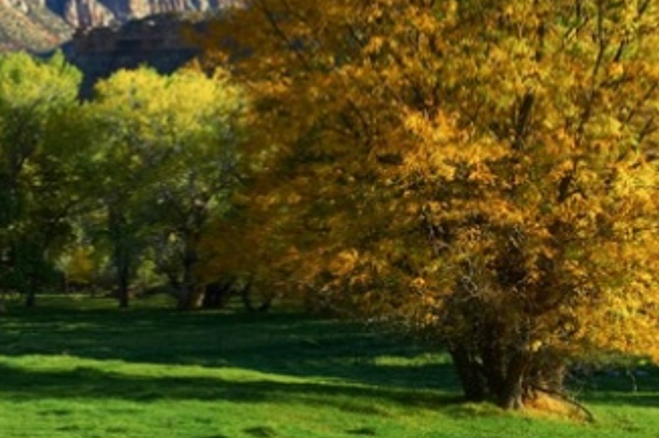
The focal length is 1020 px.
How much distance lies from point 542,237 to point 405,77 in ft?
11.5

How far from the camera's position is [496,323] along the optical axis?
754 inches

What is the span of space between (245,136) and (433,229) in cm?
516

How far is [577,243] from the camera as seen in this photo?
17.0 metres

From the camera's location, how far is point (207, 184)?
6294 centimetres

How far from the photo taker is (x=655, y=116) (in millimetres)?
17407

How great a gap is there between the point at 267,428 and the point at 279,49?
688 centimetres

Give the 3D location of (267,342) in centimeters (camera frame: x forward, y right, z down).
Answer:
(4287, -255, 509)

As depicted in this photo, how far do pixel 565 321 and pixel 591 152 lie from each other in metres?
3.17

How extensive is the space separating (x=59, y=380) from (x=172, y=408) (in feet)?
17.9

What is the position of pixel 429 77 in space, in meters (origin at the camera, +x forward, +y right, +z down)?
(16.79, 1.66, -2.35)

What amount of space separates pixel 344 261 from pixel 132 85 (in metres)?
50.0

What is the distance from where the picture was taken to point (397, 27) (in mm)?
16750

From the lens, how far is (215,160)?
62.1 meters

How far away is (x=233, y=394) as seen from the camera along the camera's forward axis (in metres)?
21.2

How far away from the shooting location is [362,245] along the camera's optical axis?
17.7m

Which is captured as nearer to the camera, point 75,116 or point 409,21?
point 409,21

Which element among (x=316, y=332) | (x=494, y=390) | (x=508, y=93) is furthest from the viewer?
(x=316, y=332)

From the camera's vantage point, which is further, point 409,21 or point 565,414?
point 565,414

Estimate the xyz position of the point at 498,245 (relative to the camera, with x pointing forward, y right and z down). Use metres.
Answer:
(17.60, 2.91, 0.44)

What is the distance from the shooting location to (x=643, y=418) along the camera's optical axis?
861 inches

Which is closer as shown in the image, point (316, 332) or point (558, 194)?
point (558, 194)

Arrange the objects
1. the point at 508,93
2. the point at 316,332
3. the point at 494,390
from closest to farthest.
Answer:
the point at 508,93, the point at 494,390, the point at 316,332
